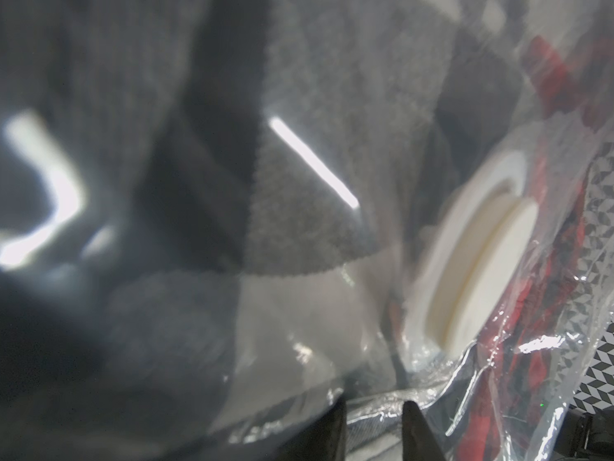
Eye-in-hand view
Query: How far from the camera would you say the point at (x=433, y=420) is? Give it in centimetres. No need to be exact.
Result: 12 cm.
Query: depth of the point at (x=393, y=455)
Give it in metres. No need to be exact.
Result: 0.11 m, roughly.
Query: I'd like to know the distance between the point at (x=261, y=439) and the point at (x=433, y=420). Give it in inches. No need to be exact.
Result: 4 in or so.
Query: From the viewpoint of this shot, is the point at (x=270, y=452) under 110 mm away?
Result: yes
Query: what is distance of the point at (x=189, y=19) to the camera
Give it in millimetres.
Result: 48 mm or so.
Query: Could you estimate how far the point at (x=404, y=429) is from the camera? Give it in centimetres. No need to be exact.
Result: Looks like 8 cm.
